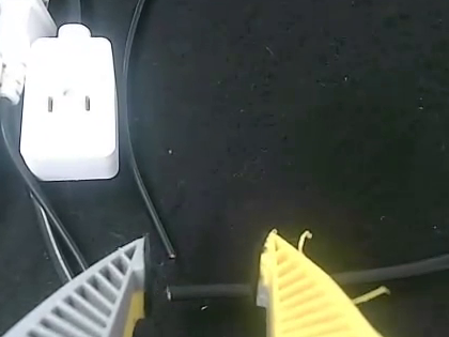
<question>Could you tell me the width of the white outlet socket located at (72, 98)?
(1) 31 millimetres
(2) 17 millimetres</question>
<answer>(1) 31 millimetres</answer>
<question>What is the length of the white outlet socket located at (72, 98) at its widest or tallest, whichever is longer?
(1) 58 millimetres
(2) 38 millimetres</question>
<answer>(1) 58 millimetres</answer>
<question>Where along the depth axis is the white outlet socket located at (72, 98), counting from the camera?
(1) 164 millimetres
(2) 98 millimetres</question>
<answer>(1) 164 millimetres</answer>
